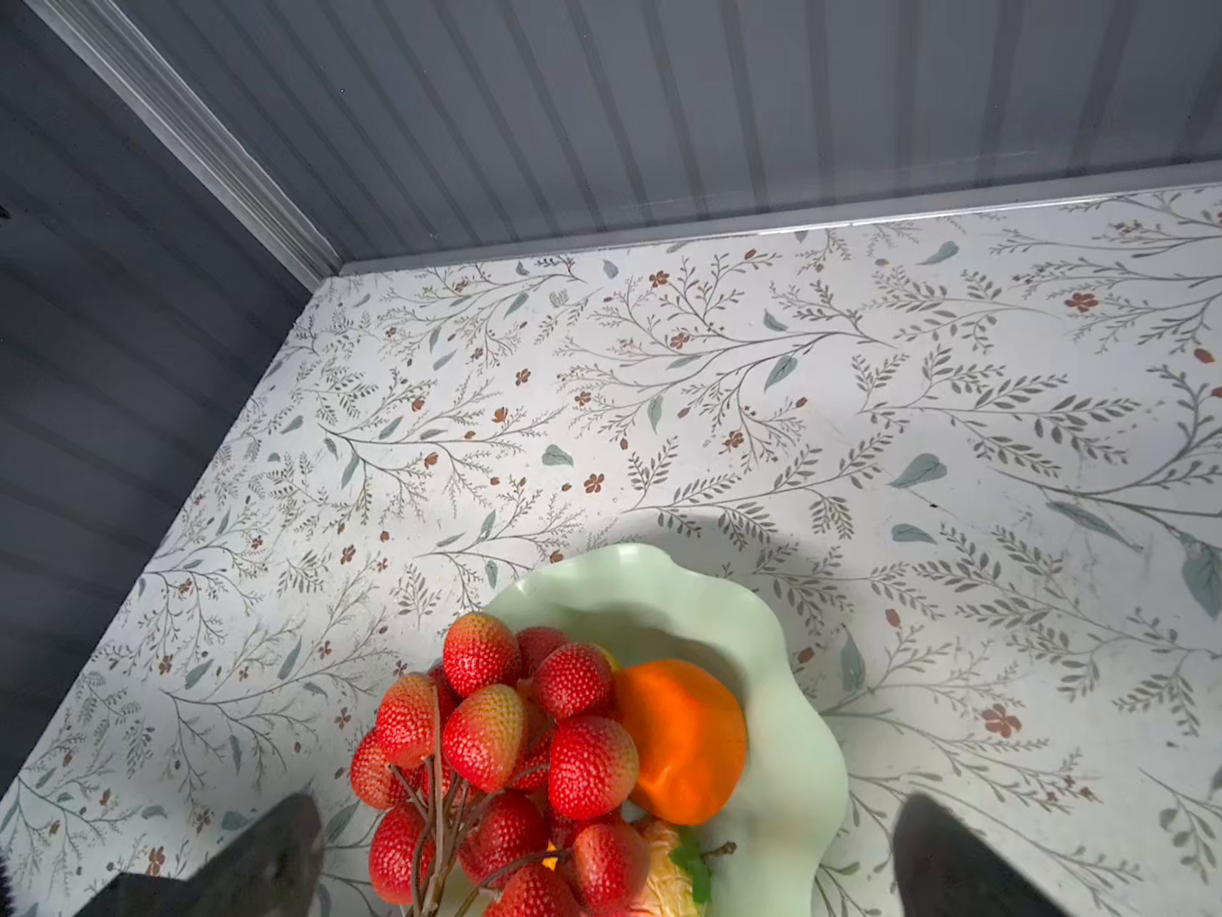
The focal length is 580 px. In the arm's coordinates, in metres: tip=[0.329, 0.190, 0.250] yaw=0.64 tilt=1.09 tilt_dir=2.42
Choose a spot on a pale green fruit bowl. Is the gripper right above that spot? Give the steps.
Pale green fruit bowl: pixel (795, 799)
Where the gripper would land: (771, 871)
Error right in the picture ~ 0.014 m
Error up in the picture ~ 0.025 m
Picture right, in the arm's axes = (cos(yaw), sin(yaw)) = (cos(0.64), sin(0.64)) = (0.802, 0.597)
Picture up, in the arm's axes = (-sin(yaw), cos(yaw)) = (-0.597, 0.802)
Move = error right * picture right + error up * picture up = 0.014 * (0.802, 0.597) + 0.025 * (-0.597, 0.802) = (-0.004, 0.028) m
Target = tip + move = (0.329, 0.190) + (-0.004, 0.028) = (0.325, 0.218) m
Distance to move = sqrt((-0.004)**2 + 0.028**2) = 0.028 m
Lined up (within 0.02 m)? 0.028 >= 0.02, so no
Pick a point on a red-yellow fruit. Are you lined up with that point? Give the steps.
Red-yellow fruit: pixel (644, 906)
Where the gripper would land: (771, 871)
Error right in the picture ~ -0.056 m
Error up in the picture ~ -0.011 m
Picture right, in the arm's axes = (cos(yaw), sin(yaw)) = (cos(0.64), sin(0.64)) = (0.802, 0.597)
Picture up, in the arm's axes = (-sin(yaw), cos(yaw)) = (-0.597, 0.802)
Move = error right * picture right + error up * picture up = -0.056 * (0.802, 0.597) + (-0.011) * (-0.597, 0.802) = (-0.038, -0.042) m
Target = tip + move = (0.329, 0.190) + (-0.038, -0.042) = (0.291, 0.148) m
Distance to move = sqrt((-0.038)**2 + (-0.042)**2) = 0.057 m
Lined up (within 0.02 m)? 0.057 >= 0.02, so no
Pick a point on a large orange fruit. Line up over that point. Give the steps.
Large orange fruit: pixel (684, 741)
Where the gripper would land: (771, 871)
Error right in the picture ~ -0.028 m
Error up in the picture ~ 0.047 m
Picture right, in the arm's axes = (cos(yaw), sin(yaw)) = (cos(0.64), sin(0.64)) = (0.802, 0.597)
Picture up, in the arm's axes = (-sin(yaw), cos(yaw)) = (-0.597, 0.802)
Move = error right * picture right + error up * picture up = -0.028 * (0.802, 0.597) + 0.047 * (-0.597, 0.802) = (-0.051, 0.021) m
Target = tip + move = (0.329, 0.190) + (-0.051, 0.021) = (0.278, 0.211) m
Distance to move = sqrt((-0.051)**2 + 0.021**2) = 0.055 m
Lined up before moving (within 0.02 m)? 0.055 >= 0.02, so no
